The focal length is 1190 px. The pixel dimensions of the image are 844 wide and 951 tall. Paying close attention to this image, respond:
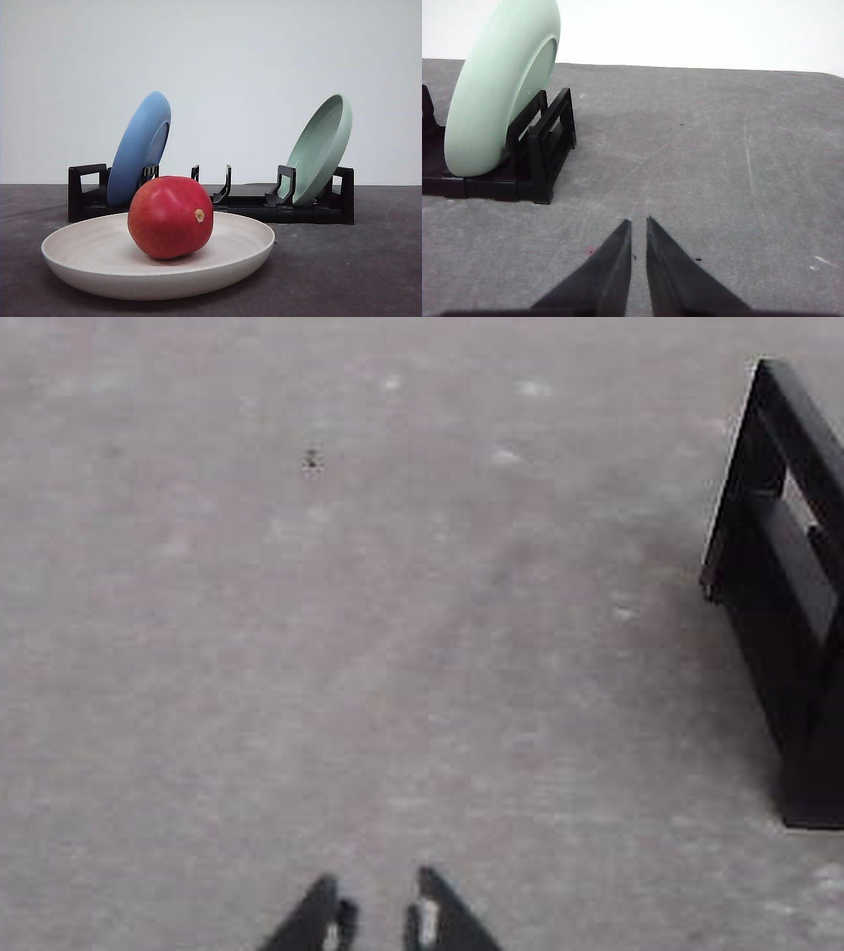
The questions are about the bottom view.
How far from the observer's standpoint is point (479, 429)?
19.85 inches

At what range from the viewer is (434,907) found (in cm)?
11.5

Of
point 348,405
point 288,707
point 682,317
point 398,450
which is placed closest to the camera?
point 288,707

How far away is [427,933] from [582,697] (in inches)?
9.33

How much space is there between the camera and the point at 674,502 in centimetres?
45.9

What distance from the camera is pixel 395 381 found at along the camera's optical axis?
21.28 inches

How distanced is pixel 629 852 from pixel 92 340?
382 millimetres

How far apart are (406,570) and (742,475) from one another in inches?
4.41

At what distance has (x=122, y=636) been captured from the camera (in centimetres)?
35.6

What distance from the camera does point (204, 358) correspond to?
21.61 inches

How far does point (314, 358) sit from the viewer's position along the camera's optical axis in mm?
559

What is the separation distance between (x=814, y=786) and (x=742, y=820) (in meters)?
0.019

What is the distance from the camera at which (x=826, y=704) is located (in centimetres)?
29.4

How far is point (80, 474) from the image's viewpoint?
444mm

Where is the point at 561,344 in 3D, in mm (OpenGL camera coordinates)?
(69, 144, -596)

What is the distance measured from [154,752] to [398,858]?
7.3 cm

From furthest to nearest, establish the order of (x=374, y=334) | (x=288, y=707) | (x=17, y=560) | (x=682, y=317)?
(x=682, y=317), (x=374, y=334), (x=17, y=560), (x=288, y=707)

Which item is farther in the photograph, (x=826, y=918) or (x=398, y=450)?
(x=398, y=450)

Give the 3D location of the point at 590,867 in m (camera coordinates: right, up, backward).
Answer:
(0.041, -0.057, -0.291)

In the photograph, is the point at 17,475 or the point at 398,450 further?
the point at 398,450

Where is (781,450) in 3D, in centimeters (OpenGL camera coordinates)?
(10.1, 5.2, -33.9)

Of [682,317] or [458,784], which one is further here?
[682,317]

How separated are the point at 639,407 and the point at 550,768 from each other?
0.263 m
